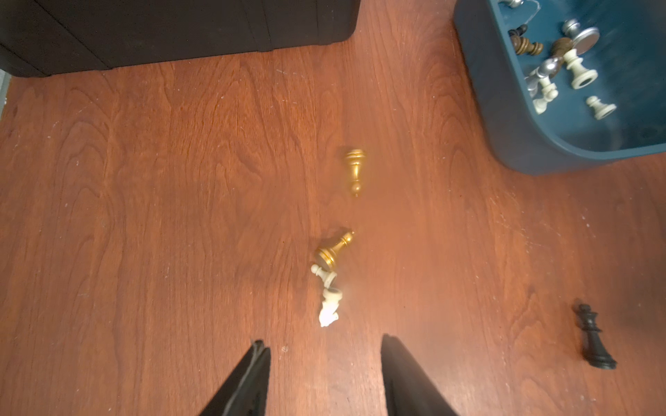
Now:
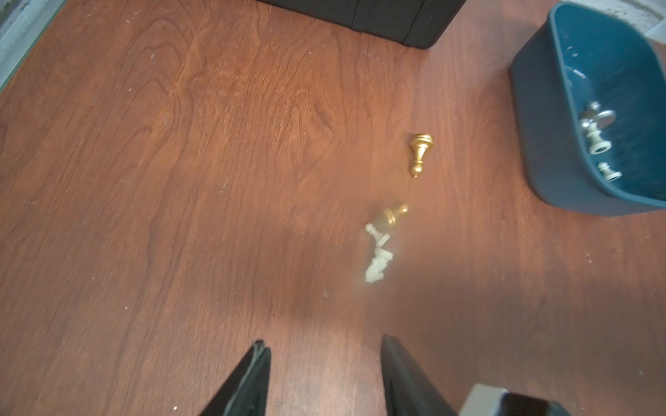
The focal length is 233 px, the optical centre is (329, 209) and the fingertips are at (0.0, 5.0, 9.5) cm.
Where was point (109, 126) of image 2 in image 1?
[58, 247]
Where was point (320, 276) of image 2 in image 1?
[275, 332]
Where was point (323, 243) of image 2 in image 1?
[272, 297]
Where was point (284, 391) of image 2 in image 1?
out of view
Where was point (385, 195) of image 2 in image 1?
[328, 225]
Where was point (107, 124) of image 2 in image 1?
[55, 245]
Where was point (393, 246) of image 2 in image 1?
[344, 280]
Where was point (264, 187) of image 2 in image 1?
[205, 259]
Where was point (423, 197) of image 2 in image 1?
[370, 214]
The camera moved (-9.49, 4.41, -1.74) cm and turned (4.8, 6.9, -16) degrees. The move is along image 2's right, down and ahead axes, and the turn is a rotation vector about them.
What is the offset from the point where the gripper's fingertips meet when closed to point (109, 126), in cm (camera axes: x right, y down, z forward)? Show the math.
Same point in image 1: (58, 247)
Lens distortion: small
Without the rotation = (58, 247) rotated by (-4.8, -6.9, 16) degrees = (-23, 181)
Disparity in x = -23 − 109 = -132 px
Pixels from centre = -23 − 329 = -352 px
Depth = (focal length × move right − pixels from centre × move ahead) ÷ disparity = (233 × (-9.49) − (-352) × (-1.74)) ÷ (-132) = (-2211.17 − 612.48) ÷ (-132) = -2823.65 ÷ (-132) = 21.4 cm
Right of the camera ≈ -20.3 cm
Down from the camera ≈ -7.2 cm
From the fingertips = (right, down, depth) − fingertips = (-20.3, -7.2, 21.4) − (0.0, 5.0, 9.5) = (-20.3, -12.2, 11.9) cm
Between the fingers? no
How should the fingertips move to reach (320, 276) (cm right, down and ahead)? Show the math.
Same point in image 1: (275, 332)
Lens distortion: small
Without the rotation = (275, 332) rotated by (-4.8, -6.9, 16) degrees = (203, 338)
Disparity in x = 203 − 320 = -117 px
Pixels from centre = 203 − 329 = -126 px
Depth = (focal length × move right − pixels from centre × move ahead) ÷ disparity = (233 × (-9.49) − (-126) × (-1.74)) ÷ (-117) = (-2211.17 − 219.24) ÷ (-117) = -2430.41 ÷ (-117) = 20.8 cm
Right of the camera ≈ -0.8 cm
Down from the camera ≈ 5.6 cm
From the fingertips = (right, down, depth) − fingertips = (-0.8, 5.6, 20.8) − (0.0, 5.0, 9.5) = (-0.8, 0.6, 11.3) cm
Between the fingers? no
